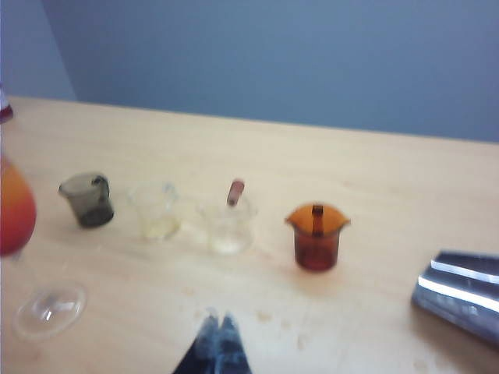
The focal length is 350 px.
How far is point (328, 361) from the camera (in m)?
0.319
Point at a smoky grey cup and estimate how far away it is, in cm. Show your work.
Location: (89, 201)
Edge pixels: (81, 174), (91, 228)
Size in pixels = sqrt((91 - 81)^2 + (228 - 174)^2) = 55 px
Actual size: about 8.0 cm
Depth = focal length * actual size / size in pixels = 350 * 8.0 / 55 = 50.9 cm
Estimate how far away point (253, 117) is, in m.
1.397
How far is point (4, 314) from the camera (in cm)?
39.0
